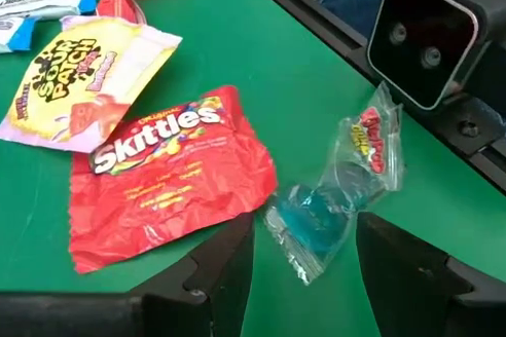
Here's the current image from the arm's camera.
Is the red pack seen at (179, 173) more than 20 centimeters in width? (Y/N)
N
